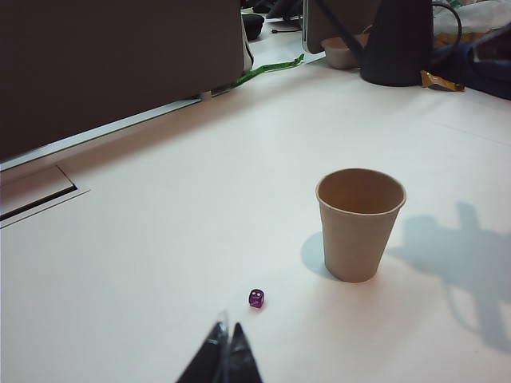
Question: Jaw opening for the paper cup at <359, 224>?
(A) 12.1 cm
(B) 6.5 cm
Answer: B

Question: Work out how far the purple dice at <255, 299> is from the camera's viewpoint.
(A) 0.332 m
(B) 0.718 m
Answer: A

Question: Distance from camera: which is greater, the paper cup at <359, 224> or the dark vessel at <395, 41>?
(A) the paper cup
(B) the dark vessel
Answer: B

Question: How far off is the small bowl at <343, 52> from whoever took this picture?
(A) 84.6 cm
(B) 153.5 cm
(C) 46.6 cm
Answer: A

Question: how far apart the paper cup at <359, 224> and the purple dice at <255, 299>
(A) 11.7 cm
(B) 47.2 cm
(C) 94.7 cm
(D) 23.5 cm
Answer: A

